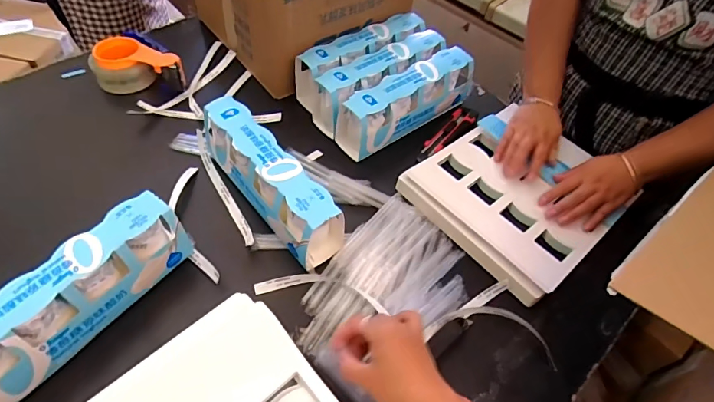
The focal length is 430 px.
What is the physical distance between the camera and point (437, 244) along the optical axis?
24.46 inches

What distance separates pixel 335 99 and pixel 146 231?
0.343 meters

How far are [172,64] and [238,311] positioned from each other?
0.493m

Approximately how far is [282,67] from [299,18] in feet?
0.308

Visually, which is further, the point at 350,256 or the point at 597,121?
the point at 597,121

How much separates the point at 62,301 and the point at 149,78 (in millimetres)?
451

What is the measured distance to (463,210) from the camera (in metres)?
0.644

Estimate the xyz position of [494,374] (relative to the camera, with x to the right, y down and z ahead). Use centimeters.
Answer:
(17.1, 21.6, 53.3)

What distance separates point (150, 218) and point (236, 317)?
0.166 meters

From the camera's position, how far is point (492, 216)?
0.654 metres

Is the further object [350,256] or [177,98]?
[177,98]

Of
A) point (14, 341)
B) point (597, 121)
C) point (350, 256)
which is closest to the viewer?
point (14, 341)

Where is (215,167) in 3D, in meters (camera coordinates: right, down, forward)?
(-0.224, -0.053, 0.679)

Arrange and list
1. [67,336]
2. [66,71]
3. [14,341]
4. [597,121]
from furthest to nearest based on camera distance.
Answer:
[66,71], [597,121], [67,336], [14,341]

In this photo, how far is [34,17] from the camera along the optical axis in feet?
4.886

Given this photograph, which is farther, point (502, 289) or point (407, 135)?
point (407, 135)

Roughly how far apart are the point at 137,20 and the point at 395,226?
97.4cm

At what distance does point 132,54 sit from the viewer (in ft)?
2.454

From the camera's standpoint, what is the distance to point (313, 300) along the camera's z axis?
55.7cm

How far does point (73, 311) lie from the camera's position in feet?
1.537

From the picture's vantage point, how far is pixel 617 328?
0.582 m

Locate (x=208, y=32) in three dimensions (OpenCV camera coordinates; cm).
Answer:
(-31.2, -35.4, 90.0)

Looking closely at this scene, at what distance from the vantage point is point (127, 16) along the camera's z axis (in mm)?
1115
